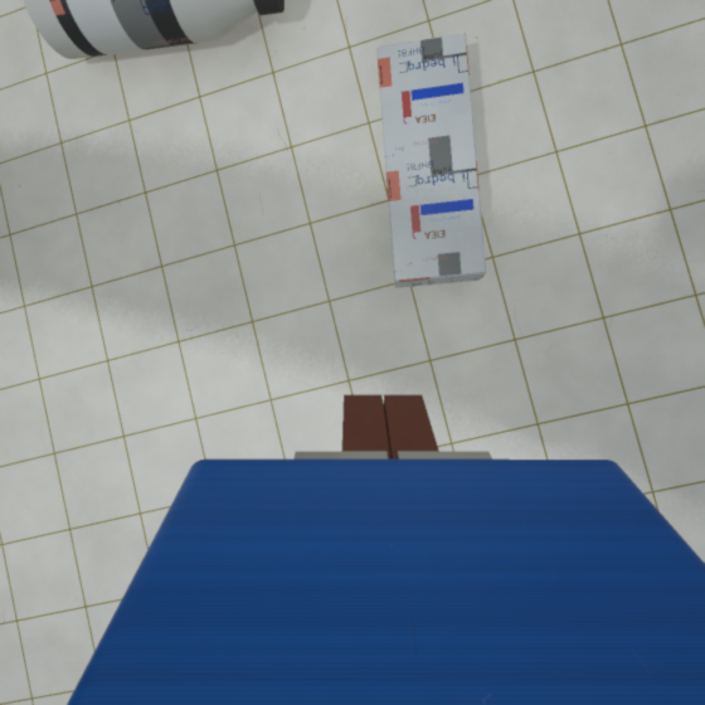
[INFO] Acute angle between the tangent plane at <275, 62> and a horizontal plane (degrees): 0
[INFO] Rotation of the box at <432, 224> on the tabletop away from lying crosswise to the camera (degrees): 86
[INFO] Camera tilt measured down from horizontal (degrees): 83
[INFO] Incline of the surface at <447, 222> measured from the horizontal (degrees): 0
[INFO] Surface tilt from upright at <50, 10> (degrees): 47
